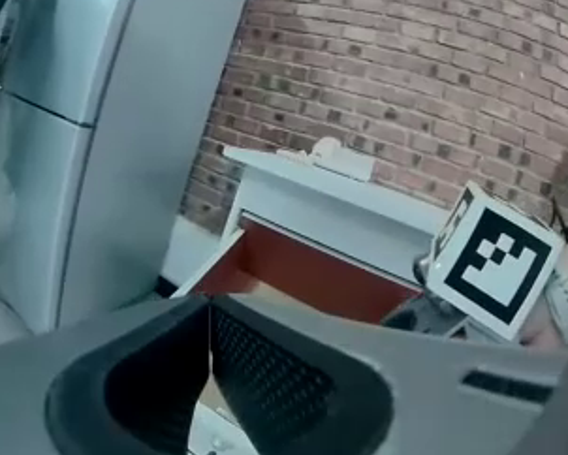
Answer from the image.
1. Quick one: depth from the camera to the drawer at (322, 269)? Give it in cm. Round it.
46 cm.
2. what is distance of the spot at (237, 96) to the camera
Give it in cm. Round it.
96 cm.
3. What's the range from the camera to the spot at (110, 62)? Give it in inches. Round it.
17 in.
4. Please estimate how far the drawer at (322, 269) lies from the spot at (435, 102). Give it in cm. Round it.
70 cm.
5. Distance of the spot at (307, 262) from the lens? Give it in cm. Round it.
47 cm.
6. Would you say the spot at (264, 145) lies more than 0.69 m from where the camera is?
Yep.
